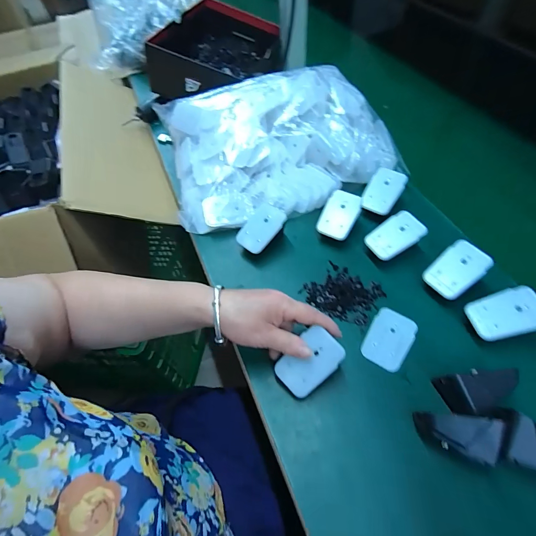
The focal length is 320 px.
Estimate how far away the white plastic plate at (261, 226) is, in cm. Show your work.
Endpoints: (277, 207), (244, 249)
True span ~ 7.3 cm
Apparent span = sqrt((277 - 244)**2 + (249 - 207)**2) = 53 px
Depth = focal length * true span / apparent span = 320 * 7.3 / 53 = 44.1 cm
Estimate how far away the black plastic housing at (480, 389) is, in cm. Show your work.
Endpoints: (432, 384), (518, 382)
True span ~ 8.5 cm
Apparent span = sqrt((518 - 432)**2 + (384 - 382)**2) = 86 px
Depth = focal length * true span / apparent span = 320 * 8.5 / 86 = 31.6 cm
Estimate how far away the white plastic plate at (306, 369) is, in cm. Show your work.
Endpoints: (284, 386), (333, 337)
True span ~ 7.1 cm
Apparent span = sqrt((333 - 284)**2 + (386 - 337)**2) = 69 px
Depth = focal length * true span / apparent span = 320 * 7.1 / 69 = 32.9 cm
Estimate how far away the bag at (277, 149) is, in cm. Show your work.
Endpoints: (175, 170), (384, 124)
True span ~ 34.6 cm
Apparent span = sqrt((384 - 175)**2 + (170 - 124)**2) = 214 px
Depth = focal length * true span / apparent span = 320 * 34.6 / 214 = 51.7 cm
